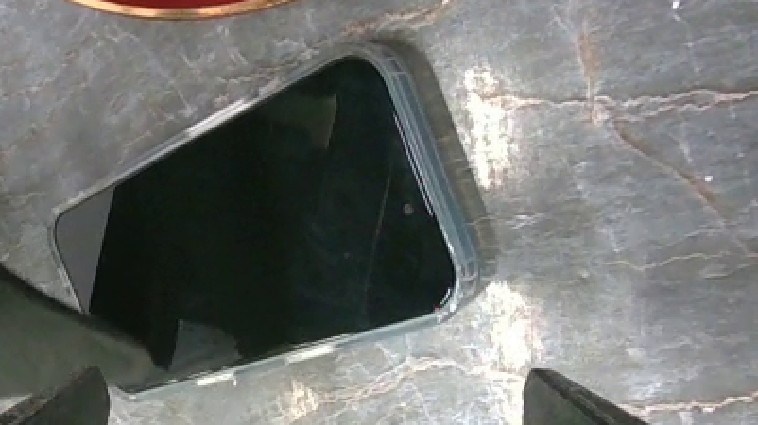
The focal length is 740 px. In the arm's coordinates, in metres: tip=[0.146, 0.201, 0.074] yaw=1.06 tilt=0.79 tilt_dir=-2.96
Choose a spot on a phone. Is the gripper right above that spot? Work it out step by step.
Phone: pixel (295, 229)
Where the gripper would land: (425, 313)
Offset right in the image ≈ -0.040 m
Offset up in the image ≈ 0.018 m
Image right, in the arm's axes = (cos(yaw), sin(yaw)) = (cos(1.06), sin(1.06)) = (0.489, 0.872)
Image up, in the arm's axes = (-sin(yaw), cos(yaw)) = (-0.872, 0.489)
Move = offset right × image right + offset up × image up = -0.040 × (0.489, 0.872) + 0.018 × (-0.872, 0.489) = (-0.035, -0.026) m
New position = tip + move = (0.146, 0.201) + (-0.035, -0.026) = (0.111, 0.175) m
Distance to move = √((-0.035)² + (-0.026)²) = 0.044 m
Lined up (within 0.02 m)? 0.044 ≥ 0.02, so no
